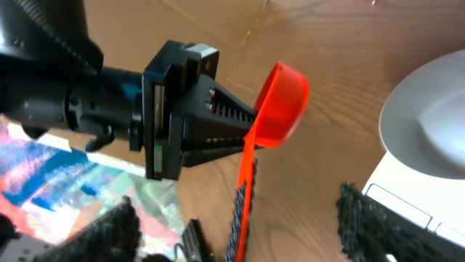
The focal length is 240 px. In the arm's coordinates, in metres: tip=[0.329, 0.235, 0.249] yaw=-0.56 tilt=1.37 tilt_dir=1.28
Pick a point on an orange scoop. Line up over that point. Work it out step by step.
Orange scoop: at (283, 97)
Spot straight below the gripper: below the picture
Error right in the picture ~ 0.019 m
Error up in the picture ~ 0.085 m
Picture right, in the arm's axes = (cos(yaw), sin(yaw)) = (cos(-0.56), sin(-0.56)) = (0.847, -0.531)
Picture up, in the arm's axes = (-sin(yaw), cos(yaw)) = (0.531, 0.847)
Move = error right * picture right + error up * picture up = 0.019 * (0.847, -0.531) + 0.085 * (0.531, 0.847) = (0.061, 0.062) m
Target = tip + move = (0.329, 0.235) + (0.061, 0.062) = (0.390, 0.297) m
Distance to move = sqrt(0.061**2 + 0.062**2) = 0.087 m
Lined up before moving (within 0.02 m)? 0.087 >= 0.02, so no
